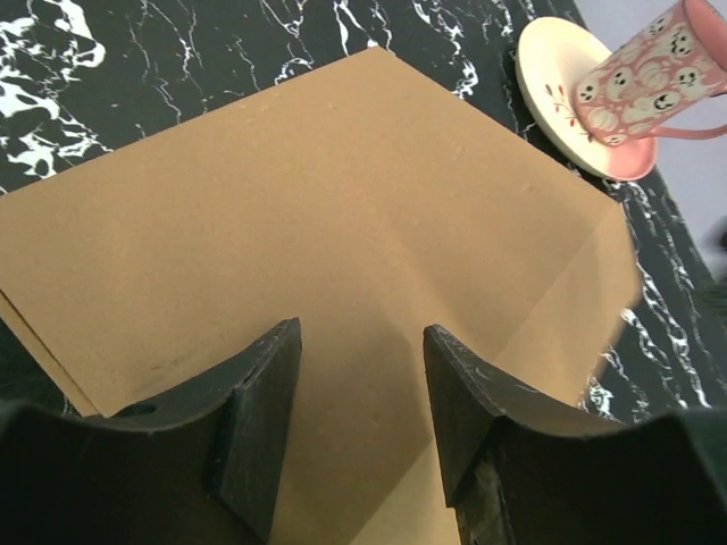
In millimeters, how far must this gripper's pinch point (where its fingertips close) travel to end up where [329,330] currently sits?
18

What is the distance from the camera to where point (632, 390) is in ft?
1.258

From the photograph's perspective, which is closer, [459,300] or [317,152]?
[459,300]

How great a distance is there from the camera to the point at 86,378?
0.452 ft

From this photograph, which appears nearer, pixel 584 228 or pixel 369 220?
pixel 369 220

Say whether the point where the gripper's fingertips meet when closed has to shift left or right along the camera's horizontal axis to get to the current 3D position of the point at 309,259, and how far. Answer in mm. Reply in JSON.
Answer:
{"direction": "left", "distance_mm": 20}

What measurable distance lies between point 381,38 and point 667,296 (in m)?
0.381

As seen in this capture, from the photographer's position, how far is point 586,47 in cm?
51.5

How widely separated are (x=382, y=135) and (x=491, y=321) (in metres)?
0.115

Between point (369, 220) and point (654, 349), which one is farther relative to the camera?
point (654, 349)

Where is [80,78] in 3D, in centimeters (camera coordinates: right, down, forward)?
(-17.0, -11.8, 26.1)

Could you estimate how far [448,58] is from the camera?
0.419 metres

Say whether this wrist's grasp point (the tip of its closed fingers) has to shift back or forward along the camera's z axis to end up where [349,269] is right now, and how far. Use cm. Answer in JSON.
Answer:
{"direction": "forward", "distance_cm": 3.1}

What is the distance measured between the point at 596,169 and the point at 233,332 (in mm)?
420

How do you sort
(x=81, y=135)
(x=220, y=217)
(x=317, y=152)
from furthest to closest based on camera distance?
(x=81, y=135)
(x=317, y=152)
(x=220, y=217)

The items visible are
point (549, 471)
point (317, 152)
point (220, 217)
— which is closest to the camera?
point (549, 471)

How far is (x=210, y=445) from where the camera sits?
71 millimetres

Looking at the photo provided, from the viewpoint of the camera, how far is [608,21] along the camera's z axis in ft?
1.984

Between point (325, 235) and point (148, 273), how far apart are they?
7.0 cm

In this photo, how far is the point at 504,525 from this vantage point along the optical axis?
7.0 cm

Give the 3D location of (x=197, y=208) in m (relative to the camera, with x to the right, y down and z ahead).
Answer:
(-0.069, -0.028, 0.182)

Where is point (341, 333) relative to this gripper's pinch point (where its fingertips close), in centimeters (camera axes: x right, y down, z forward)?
(-0.7, 0.2, 1.5)

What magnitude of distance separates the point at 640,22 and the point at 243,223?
25.52 inches

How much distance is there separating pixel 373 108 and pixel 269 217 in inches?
3.95

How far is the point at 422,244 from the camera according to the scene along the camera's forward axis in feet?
0.642

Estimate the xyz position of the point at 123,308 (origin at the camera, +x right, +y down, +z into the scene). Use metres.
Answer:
(-0.084, 0.011, 0.152)

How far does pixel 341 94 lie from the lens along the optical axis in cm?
24.6
